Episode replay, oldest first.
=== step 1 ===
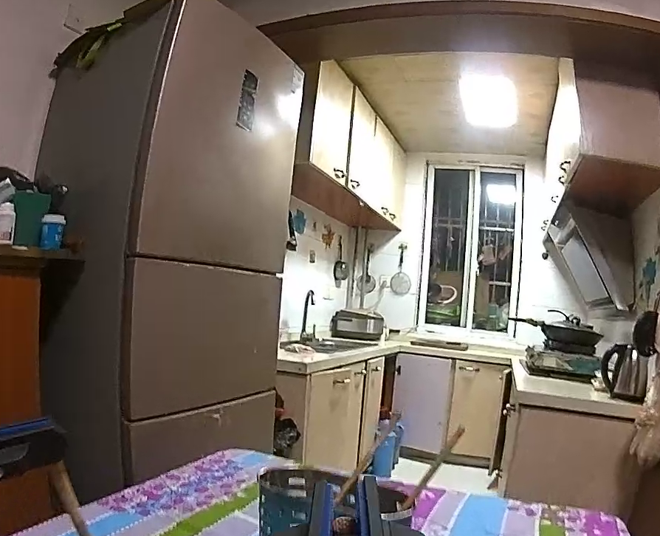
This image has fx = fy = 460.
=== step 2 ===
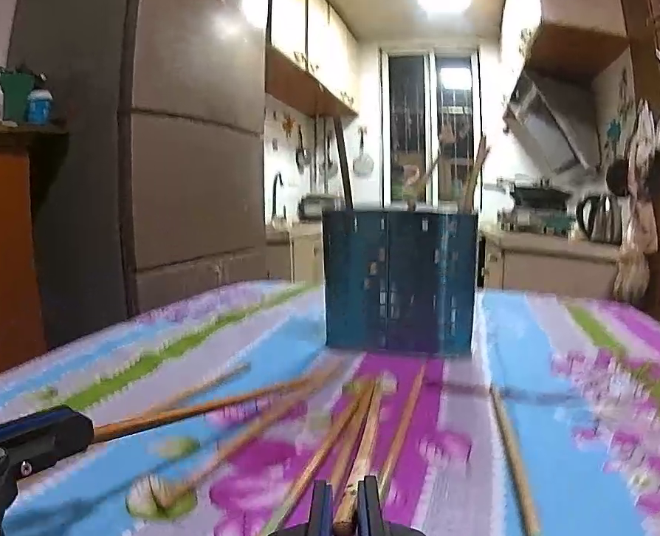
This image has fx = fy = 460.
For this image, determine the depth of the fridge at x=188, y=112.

~102.0 centimetres

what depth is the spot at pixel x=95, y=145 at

~90.9 centimetres

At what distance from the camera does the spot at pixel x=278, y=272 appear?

~184.6 centimetres

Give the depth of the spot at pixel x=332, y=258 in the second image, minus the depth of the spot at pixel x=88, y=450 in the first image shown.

-48.4 centimetres

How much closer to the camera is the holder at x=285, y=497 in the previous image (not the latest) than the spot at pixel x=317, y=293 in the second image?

41.3 centimetres

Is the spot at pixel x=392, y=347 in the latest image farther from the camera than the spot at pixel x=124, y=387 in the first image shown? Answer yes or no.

No

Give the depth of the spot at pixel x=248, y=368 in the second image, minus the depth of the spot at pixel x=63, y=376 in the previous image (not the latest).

-60.2 centimetres

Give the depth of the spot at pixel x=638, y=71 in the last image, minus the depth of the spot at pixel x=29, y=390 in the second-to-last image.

42.2 centimetres

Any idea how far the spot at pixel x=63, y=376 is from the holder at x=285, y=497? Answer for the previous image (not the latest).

~90.6 centimetres

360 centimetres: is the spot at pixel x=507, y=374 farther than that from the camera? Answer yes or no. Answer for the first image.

No

